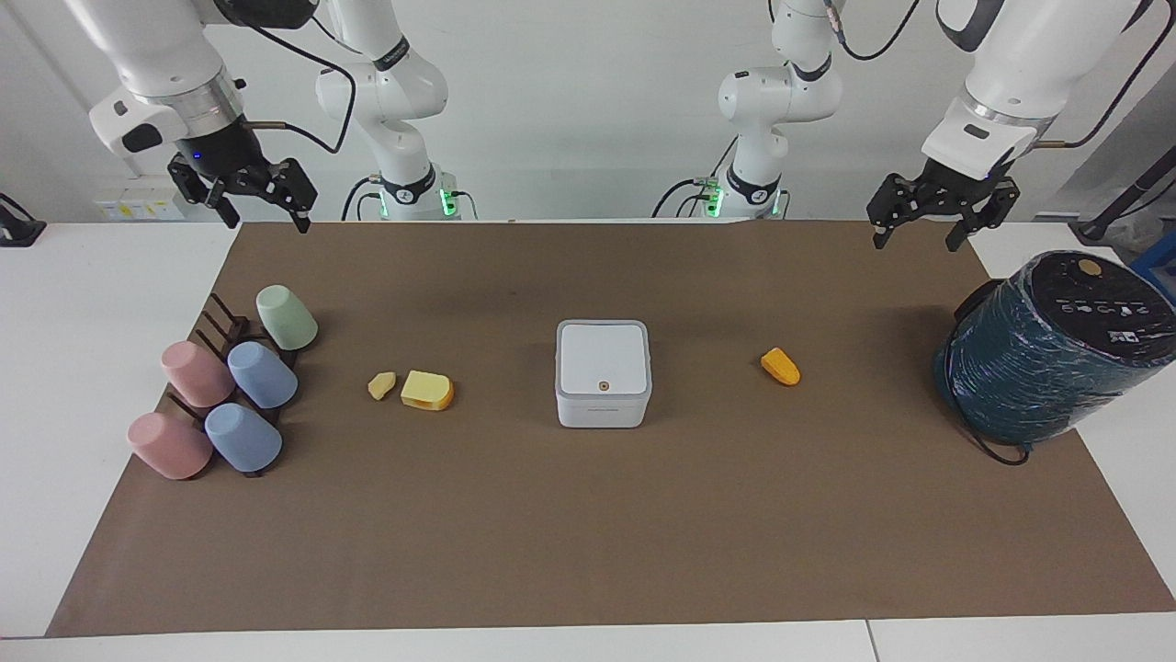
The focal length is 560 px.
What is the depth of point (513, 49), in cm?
155.7
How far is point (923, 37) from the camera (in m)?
1.593
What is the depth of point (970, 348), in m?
0.926
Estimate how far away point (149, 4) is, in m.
0.466
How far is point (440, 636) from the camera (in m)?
0.771
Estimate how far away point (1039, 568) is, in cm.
84.3
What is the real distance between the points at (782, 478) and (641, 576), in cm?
27.8
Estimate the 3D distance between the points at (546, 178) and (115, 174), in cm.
138.2
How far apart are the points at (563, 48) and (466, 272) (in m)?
0.802
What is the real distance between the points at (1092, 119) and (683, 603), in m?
2.143
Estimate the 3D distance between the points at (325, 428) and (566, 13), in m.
1.208
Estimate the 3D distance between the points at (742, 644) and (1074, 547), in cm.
55.2
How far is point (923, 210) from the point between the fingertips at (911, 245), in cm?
8.2
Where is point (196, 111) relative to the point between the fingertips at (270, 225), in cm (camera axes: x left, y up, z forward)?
-3.2, 7.5, -18.2
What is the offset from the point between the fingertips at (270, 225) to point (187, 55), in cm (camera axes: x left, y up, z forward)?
-4.3, 11.5, -20.9
